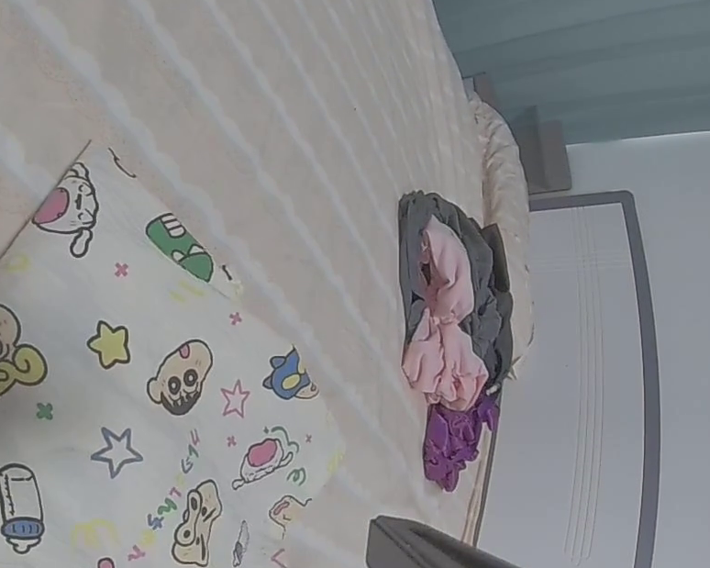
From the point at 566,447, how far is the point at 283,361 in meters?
1.18

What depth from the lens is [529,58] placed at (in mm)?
1691

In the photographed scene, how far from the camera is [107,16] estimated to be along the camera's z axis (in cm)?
24.4

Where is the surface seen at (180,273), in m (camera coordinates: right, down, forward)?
(-0.095, -0.006, 0.253)

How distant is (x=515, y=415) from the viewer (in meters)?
1.35

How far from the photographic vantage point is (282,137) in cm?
42.1

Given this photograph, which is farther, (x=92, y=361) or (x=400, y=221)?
(x=400, y=221)

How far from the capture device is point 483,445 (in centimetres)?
130.7

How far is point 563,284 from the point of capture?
60.66 inches

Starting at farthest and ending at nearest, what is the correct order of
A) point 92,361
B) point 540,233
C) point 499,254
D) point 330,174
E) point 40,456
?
point 540,233
point 499,254
point 330,174
point 92,361
point 40,456

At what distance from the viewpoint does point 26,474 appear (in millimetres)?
154

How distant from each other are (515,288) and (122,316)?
1.12 m

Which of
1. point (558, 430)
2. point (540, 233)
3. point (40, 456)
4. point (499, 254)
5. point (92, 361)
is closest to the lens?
point (40, 456)

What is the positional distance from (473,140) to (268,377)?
1.18 m

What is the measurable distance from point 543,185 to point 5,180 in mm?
1818

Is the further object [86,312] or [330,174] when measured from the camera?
[330,174]

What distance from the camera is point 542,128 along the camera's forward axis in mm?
1856

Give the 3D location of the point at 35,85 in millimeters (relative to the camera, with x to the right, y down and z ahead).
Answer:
(-154, -107, 196)

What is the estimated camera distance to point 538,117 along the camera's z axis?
6.172ft

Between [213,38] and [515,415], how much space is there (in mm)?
1271

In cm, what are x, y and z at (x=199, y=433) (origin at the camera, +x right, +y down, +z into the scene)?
(-8.3, 8.5, 25.2)

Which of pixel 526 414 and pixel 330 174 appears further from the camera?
pixel 526 414

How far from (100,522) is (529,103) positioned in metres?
2.03
